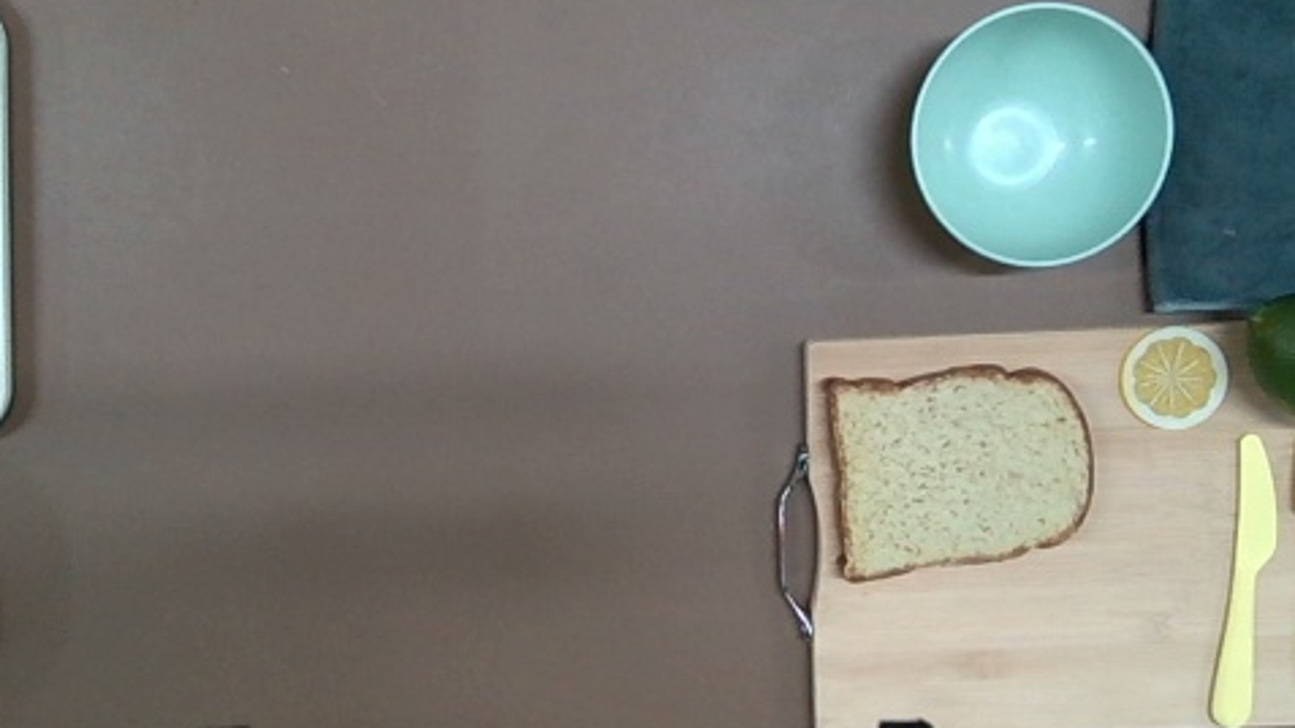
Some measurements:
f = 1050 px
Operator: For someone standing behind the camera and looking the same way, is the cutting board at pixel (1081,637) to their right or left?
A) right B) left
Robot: A
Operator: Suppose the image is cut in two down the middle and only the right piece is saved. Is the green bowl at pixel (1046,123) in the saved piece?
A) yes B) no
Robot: A
